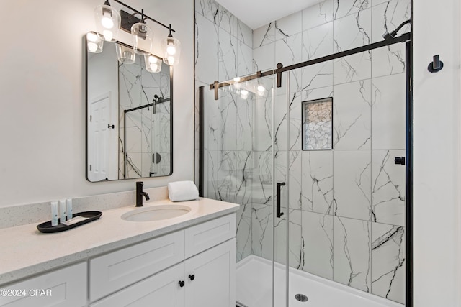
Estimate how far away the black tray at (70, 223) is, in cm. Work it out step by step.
Opposite edges: (38, 231), (102, 213)
True span ~ 31.3 cm
Apparent span = sqrt((102 - 38)**2 + (231 - 213)**2) = 66 px
Focal length ~ 220 px
Depth = focal length * true span / apparent span = 220 * 31.3 / 66 = 104.3 cm
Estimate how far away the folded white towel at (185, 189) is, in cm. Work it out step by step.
Opposite edges: (167, 192), (198, 189)
True span ~ 23.3 cm
Apparent span = sqrt((198 - 167)**2 + (192 - 189)**2) = 31 px
Depth = focal length * true span / apparent span = 220 * 23.3 / 31 = 165.4 cm
